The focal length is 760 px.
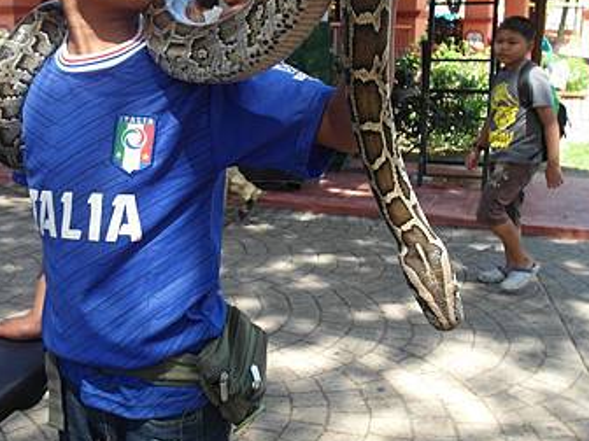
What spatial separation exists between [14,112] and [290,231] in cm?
492

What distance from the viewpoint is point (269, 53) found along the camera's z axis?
178 cm

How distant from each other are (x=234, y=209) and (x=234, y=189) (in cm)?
43

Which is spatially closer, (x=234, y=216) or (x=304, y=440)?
(x=304, y=440)

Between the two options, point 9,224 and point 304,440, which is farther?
point 9,224

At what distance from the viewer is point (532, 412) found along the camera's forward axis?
4.01 meters

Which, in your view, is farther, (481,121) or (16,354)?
(481,121)

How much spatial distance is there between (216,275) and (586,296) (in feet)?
14.4

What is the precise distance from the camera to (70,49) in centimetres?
184

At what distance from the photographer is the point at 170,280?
68.9 inches

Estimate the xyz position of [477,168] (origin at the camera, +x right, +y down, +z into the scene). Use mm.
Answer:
(2108, -613, 9164)

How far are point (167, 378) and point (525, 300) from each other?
4.20 meters

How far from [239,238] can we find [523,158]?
96.1 inches

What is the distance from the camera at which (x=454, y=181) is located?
352 inches

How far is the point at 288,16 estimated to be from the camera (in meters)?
1.82

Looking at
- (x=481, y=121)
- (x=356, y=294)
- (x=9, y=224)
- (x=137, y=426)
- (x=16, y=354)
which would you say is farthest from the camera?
(x=481, y=121)

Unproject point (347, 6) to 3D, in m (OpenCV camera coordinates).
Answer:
(0.12, -0.50, 1.78)

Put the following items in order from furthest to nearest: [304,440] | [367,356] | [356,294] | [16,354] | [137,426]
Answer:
[356,294], [367,356], [304,440], [16,354], [137,426]

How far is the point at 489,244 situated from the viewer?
6821 mm

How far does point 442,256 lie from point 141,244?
0.78 metres

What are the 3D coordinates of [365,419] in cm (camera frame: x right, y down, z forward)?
(34, 96, 385)

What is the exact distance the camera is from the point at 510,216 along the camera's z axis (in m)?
6.06

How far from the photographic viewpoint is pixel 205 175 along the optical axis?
5.88ft
